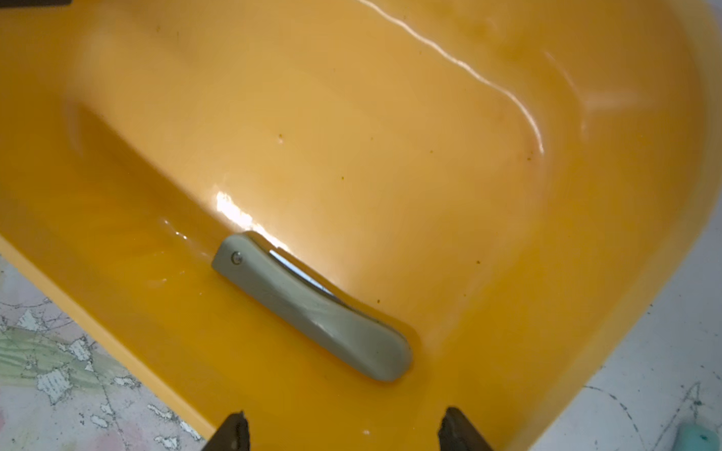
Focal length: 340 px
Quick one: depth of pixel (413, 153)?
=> 15.8 cm
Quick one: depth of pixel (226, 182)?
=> 16.9 cm
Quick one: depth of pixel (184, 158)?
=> 17.2 cm
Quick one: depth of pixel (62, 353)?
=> 24.6 cm
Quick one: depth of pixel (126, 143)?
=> 17.5 cm
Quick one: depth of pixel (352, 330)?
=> 15.1 cm
